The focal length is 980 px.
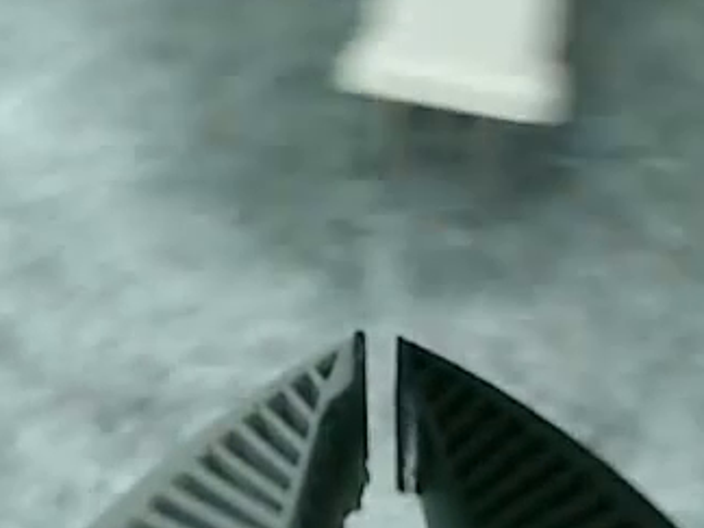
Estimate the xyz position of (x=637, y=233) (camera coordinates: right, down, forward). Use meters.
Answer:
(0.036, -0.004, 0.119)

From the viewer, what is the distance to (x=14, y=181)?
0.130m

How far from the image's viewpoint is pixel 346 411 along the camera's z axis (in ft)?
0.370

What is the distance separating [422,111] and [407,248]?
1.8 centimetres

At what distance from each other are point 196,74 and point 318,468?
0.163 feet

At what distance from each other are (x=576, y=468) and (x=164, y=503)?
1.54 inches

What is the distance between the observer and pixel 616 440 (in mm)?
132

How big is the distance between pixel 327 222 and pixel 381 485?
0.131ft

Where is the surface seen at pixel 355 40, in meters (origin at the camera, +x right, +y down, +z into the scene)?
(0.000, -0.026, 0.115)

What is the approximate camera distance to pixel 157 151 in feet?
0.411

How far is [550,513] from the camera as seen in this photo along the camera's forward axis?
0.298ft

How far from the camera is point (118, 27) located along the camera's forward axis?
4.70 inches

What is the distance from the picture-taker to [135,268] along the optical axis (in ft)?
0.436

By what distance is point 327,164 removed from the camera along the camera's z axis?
4.82 inches

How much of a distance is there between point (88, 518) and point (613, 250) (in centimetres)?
8.6

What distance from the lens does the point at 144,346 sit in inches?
5.42

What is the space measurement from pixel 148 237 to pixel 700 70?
72 millimetres

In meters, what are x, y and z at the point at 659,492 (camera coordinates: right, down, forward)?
(0.042, 0.032, 0.134)
